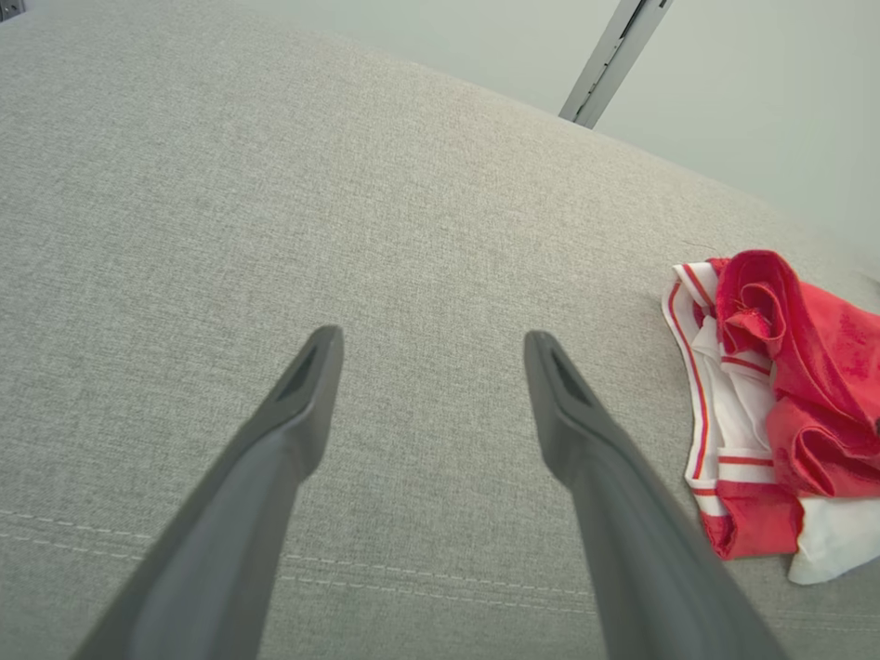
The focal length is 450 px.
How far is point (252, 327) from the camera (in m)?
0.203
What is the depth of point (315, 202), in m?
0.257
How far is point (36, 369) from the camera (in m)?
0.168
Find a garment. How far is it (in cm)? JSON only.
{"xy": [837, 373], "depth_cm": 21.6}
